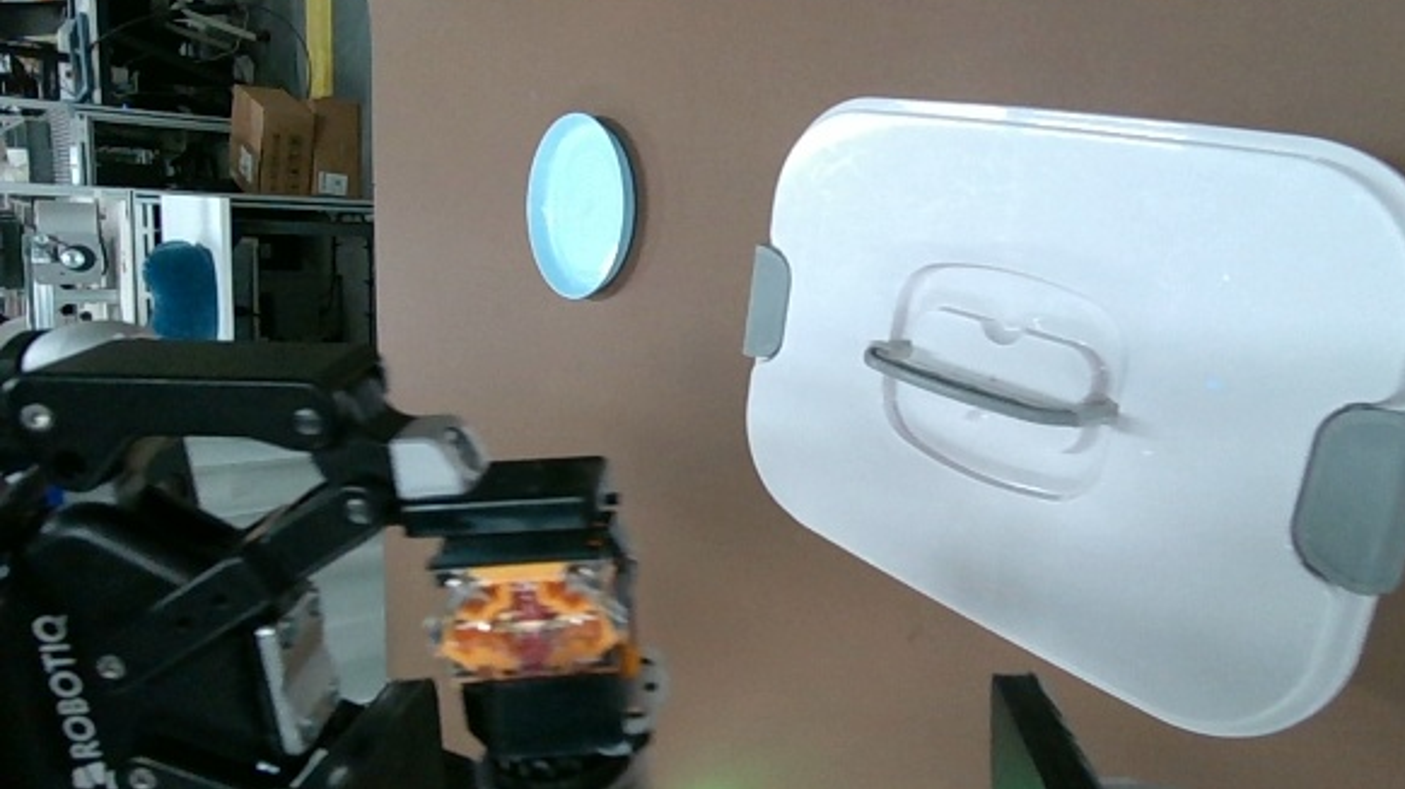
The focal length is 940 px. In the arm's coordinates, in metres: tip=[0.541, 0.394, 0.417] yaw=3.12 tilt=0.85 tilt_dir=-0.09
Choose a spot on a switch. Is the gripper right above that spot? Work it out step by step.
Switch: at (539, 628)
Where the gripper would land: (1282, 480)
Error right in the image ≈ -0.019 m
Error up in the image ≈ 0.013 m, after correcting for the viewing angle (in raw pixels, the point is below the landing spot)
Image right, in the arm's axes = (cos(yaw), sin(yaw)) = (cos(3.12), sin(3.12)) = (-1.000, 0.022)
Image up, in the arm's axes = (-sin(yaw), cos(yaw)) = (-0.022, -1.000)
Move = error right · image right + error up · image up = -0.019 · (-1.000, 0.022) + 0.013 · (-0.022, -1.000) = (0.019, -0.013) m
Goal = tip + move = (0.541, 0.394) + (0.019, -0.013) = (0.560, 0.381) m
Distance to move = √(0.019² + (-0.013)²) = 0.023 m
Lined up (within 0.02 m)? 0.023 ≥ 0.02, so no
